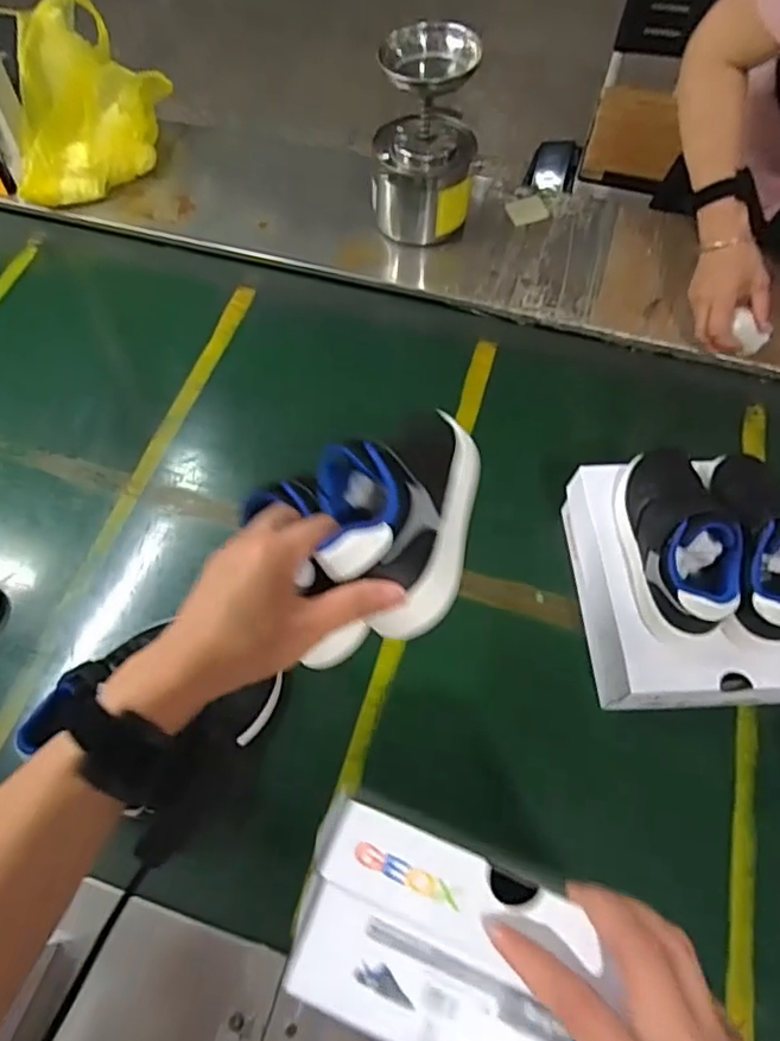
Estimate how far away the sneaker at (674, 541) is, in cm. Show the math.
Edges: (649, 450), (713, 630)
Real size across the line of sight ≈ 17.4 cm
Size in the image = √((713 − 649)² + (630 − 450)²) = 191 px
Focal length ≈ 670 px
Depth = focal length × real size ÷ size in the image = 670 × 17.4 ÷ 191 = 61.0 cm
